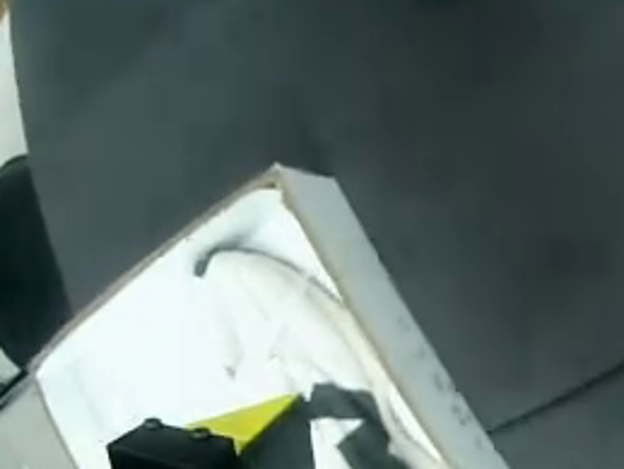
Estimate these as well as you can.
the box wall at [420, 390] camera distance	11 in
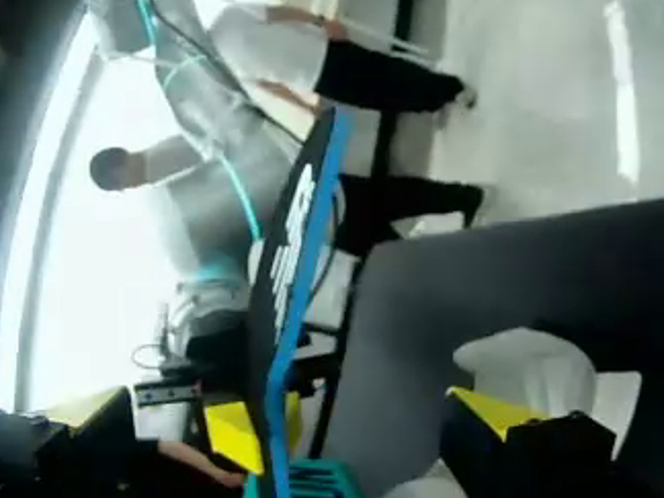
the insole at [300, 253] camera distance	5 in
